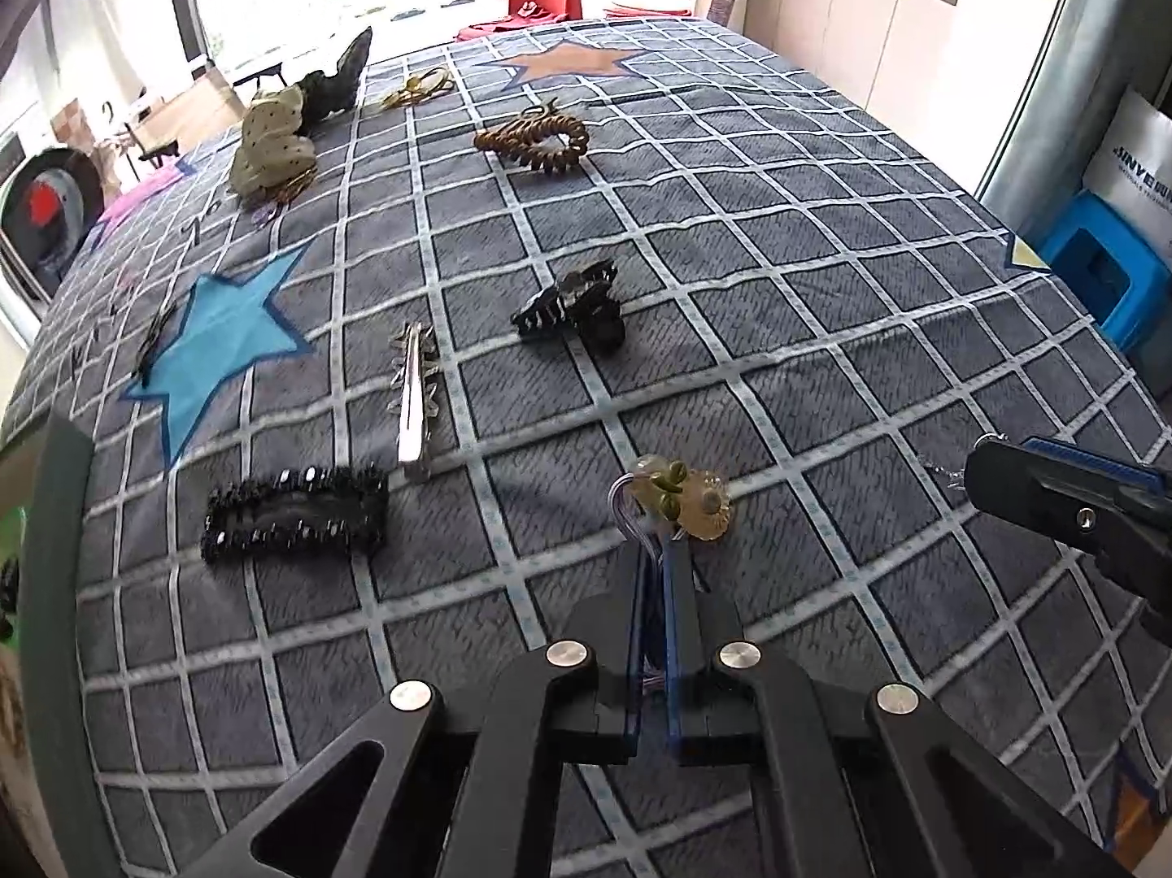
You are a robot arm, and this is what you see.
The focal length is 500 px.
Roughly how long would you say the beige flower charm is?
3.1 cm.
I'm curious how wide the beige flower charm is.
1.7 cm.
Quick one: depth of the grey checked bedspread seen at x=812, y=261?
20.3 cm.
Tell me: the beige dotted bow or the beige flower charm, which is nearer the camera?
The beige flower charm.
Which of the black beaded clip and the silver crystal hairpin is the camera farther from?
The silver crystal hairpin.
